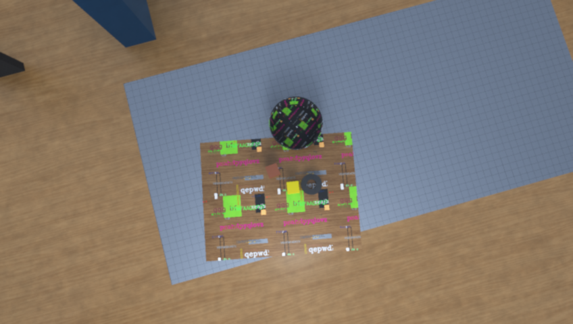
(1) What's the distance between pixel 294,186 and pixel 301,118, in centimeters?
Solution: Roughly 23.8 centimetres
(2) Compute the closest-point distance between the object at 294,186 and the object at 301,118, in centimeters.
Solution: Roughly 10.1 centimetres
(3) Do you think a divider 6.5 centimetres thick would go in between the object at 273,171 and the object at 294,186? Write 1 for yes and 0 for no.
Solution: 0
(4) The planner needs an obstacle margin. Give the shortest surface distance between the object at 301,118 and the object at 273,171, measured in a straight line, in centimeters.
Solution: Roughly 5.8 centimetres
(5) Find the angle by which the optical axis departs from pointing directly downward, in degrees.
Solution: Roughly 5 deg
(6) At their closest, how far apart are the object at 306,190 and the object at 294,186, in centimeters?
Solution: Roughly 0.8 centimetres
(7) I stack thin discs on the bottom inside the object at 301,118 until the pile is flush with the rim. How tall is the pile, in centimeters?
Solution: Roughly 6.6 centimetres
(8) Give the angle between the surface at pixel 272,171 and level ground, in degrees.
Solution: Roughly 0 deg
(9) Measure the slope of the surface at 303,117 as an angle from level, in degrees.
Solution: Roughly 0 deg
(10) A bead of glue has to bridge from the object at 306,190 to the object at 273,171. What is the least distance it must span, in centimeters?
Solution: Roughly 7.3 centimetres
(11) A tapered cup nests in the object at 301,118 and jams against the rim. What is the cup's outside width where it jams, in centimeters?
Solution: Roughly 17.1 centimetres
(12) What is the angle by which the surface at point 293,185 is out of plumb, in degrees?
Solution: Roughly 90 deg
